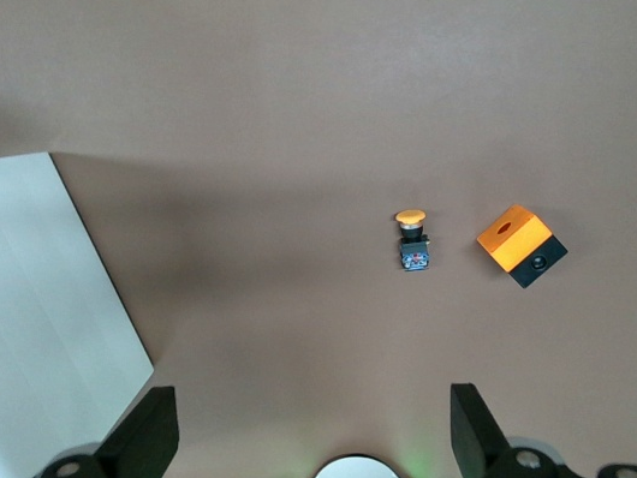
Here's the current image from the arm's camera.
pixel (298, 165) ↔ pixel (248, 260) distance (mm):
153
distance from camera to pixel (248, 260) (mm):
663
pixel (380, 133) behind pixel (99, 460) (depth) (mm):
482
